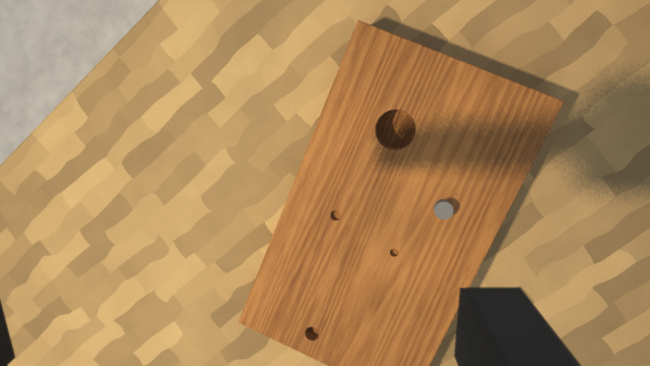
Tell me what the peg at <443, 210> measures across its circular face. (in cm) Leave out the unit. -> 1.0
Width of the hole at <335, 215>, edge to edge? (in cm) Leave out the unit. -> 0.6
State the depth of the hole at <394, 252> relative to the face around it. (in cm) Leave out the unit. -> 0.3
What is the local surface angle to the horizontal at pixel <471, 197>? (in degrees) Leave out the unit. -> 0
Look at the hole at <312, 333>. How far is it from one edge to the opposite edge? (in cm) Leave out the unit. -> 0.9
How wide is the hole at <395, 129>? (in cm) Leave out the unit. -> 2.3
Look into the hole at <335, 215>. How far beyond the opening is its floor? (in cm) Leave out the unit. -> 0.4
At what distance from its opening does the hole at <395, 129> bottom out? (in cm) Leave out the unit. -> 1.8
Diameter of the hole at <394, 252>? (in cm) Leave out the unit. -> 0.5
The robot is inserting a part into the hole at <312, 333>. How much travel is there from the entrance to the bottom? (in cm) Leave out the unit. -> 0.7
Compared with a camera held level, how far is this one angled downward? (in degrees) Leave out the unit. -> 77
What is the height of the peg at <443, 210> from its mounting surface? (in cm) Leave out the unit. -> 0.7
